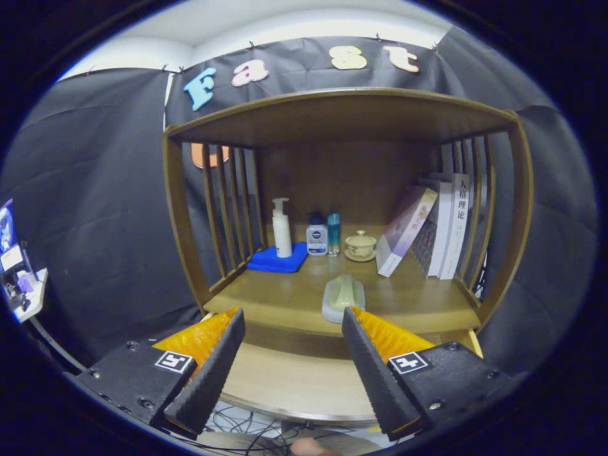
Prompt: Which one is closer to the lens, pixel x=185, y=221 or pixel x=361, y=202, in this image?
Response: pixel x=185, y=221

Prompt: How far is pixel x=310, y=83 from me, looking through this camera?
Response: 80.4 cm

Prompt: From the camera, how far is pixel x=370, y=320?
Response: 11.9 cm

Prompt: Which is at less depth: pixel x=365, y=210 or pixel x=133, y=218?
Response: pixel x=365, y=210

